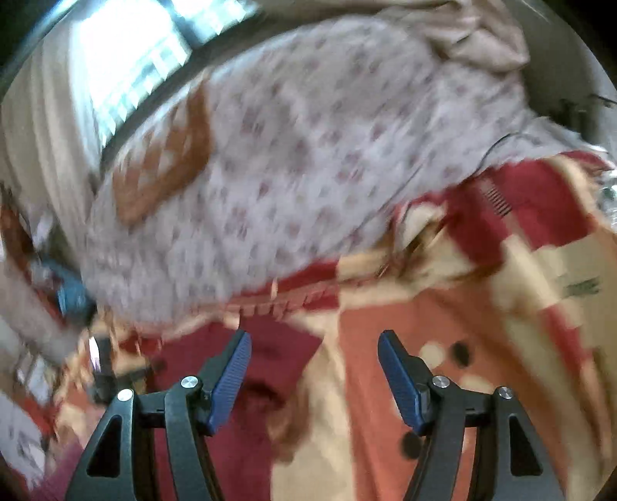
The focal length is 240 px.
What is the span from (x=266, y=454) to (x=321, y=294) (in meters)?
0.29

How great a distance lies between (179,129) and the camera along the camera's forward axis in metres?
0.42

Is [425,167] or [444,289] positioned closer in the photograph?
[444,289]

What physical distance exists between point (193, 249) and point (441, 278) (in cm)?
51.3

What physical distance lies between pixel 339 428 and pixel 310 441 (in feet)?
0.13

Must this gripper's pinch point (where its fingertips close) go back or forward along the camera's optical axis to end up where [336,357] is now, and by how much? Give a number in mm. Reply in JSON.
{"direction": "forward", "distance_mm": 176}

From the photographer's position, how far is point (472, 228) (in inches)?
10.62

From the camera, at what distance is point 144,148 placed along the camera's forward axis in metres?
0.44

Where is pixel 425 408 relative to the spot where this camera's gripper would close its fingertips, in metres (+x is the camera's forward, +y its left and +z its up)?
(-0.064, -0.038, -0.010)

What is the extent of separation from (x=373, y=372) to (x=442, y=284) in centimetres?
15.5

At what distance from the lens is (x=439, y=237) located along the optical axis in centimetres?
32.3

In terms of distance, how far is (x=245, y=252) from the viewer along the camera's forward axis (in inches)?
19.02

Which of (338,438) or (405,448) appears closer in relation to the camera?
(405,448)

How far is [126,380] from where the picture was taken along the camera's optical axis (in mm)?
274

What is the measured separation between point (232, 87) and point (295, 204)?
31.1 cm

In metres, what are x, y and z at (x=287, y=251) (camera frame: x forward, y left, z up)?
(0.462, 0.046, 0.041)

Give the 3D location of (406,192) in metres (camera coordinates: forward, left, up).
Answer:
(0.382, -0.171, 0.144)

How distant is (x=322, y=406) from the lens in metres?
0.26

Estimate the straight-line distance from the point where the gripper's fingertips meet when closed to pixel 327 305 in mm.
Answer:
285

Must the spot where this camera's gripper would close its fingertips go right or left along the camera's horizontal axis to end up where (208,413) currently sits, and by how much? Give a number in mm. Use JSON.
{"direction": "left", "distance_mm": 35}

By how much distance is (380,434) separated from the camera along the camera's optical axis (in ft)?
0.66

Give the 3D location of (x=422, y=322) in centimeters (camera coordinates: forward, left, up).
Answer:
(28.9, -14.9, -6.6)

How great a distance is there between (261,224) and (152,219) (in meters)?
0.33

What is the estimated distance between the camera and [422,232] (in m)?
0.34

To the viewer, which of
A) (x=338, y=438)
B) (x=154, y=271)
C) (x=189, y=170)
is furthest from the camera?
(x=154, y=271)

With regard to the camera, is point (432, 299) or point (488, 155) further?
point (488, 155)

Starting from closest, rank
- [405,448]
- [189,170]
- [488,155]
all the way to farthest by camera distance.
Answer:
[405,448]
[488,155]
[189,170]
